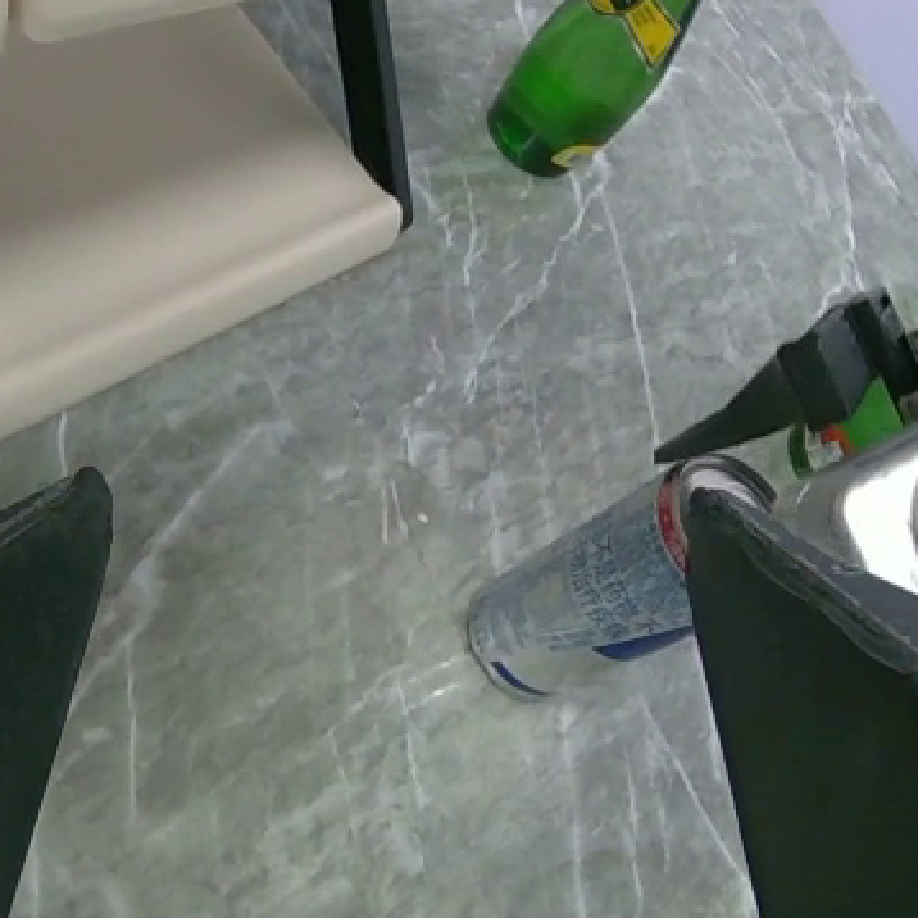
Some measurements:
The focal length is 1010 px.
Q: Which way does the bottle near (x=601, y=52) travel if it's shoved inward, toward the photo's middle, left or right?
A: left
Q: If this photo were rotated a quarter turn anticlockwise, which part would the bottle near (x=601, y=52) end up in, top or bottom?
A: top
